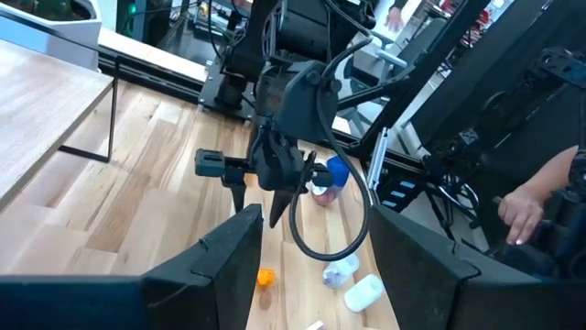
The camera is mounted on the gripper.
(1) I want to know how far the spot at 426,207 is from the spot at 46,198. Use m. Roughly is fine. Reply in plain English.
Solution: Somewhere around 2.61 metres.
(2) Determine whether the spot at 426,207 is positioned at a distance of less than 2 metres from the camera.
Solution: Nope.
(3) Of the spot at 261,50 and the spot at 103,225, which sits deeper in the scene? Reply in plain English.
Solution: The spot at 261,50 is the more distant one.
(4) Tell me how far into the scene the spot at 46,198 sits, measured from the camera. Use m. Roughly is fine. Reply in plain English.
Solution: It's roughly 0.38 metres from the lens.
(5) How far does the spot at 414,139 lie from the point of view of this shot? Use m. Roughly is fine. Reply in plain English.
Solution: Close to 3.17 metres.
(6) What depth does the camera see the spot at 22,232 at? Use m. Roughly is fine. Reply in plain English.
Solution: Its depth is about 0.34 metres.
